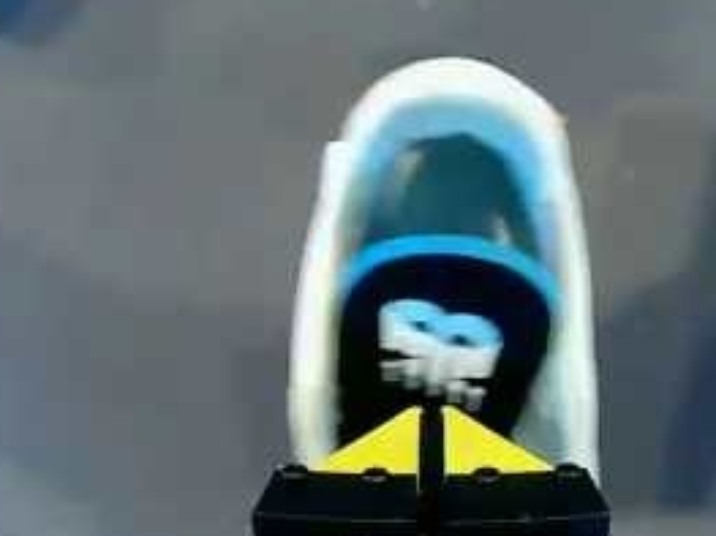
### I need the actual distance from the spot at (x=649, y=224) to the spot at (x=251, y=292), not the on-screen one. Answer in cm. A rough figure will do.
17 cm

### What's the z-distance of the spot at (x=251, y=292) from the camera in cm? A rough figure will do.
24 cm

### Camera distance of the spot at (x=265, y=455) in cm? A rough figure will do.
24 cm

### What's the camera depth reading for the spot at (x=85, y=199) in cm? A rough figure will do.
24 cm

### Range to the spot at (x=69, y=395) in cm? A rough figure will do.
25 cm

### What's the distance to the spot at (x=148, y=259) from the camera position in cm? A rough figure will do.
24 cm

